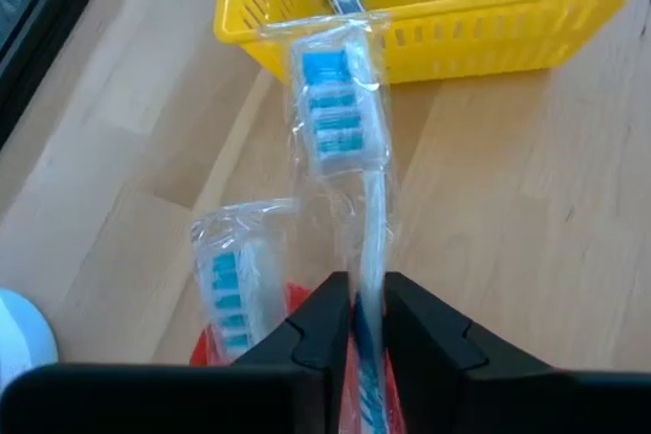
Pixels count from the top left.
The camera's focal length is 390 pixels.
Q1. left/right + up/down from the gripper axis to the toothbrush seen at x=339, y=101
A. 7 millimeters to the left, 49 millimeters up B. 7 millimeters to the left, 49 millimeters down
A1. A

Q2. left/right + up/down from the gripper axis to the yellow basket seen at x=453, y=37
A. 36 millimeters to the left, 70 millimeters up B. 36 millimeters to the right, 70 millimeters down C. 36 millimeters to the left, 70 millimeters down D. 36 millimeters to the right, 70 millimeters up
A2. D

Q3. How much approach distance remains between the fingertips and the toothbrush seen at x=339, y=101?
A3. 20 millimeters

